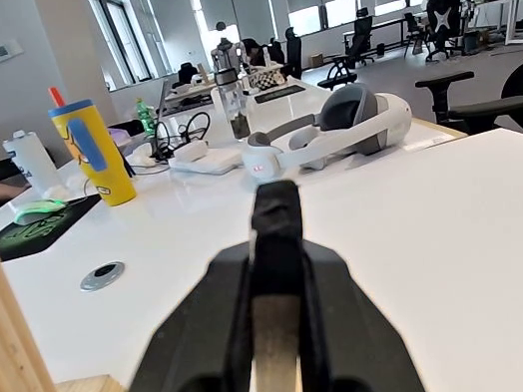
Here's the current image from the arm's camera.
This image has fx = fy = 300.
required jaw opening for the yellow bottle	7.7 centimetres
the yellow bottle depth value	57.4 centimetres
